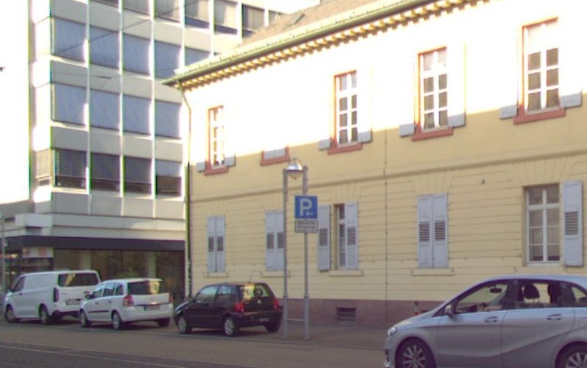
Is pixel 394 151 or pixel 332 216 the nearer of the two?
pixel 394 151

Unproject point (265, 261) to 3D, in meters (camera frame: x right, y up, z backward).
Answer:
(-0.92, -2.60, -26.32)

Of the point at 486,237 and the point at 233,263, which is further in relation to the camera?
the point at 233,263

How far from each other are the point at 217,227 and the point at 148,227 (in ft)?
50.8

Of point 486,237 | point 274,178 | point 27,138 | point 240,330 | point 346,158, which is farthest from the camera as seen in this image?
point 27,138

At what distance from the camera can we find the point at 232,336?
20.7 metres

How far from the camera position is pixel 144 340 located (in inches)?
865

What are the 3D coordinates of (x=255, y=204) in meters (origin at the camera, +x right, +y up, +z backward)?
(-1.24, -0.72, -26.95)

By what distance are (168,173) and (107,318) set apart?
19173mm

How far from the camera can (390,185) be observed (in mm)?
22001

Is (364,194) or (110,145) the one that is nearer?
(364,194)

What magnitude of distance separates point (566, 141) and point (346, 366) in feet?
26.7

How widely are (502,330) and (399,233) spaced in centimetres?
1195

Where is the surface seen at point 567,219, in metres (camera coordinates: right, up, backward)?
(6.57, -0.77, -17.20)

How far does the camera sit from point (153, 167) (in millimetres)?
43751

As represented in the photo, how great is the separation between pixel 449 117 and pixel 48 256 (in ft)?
74.8

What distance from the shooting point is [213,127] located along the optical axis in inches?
1162

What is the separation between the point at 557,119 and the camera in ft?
58.2

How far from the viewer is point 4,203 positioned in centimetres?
4371

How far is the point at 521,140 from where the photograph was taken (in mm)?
18531

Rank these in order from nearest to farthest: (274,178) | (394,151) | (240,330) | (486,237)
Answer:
(486,237)
(240,330)
(394,151)
(274,178)

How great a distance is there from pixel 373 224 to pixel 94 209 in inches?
901

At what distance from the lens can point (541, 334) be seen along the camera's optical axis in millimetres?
9192
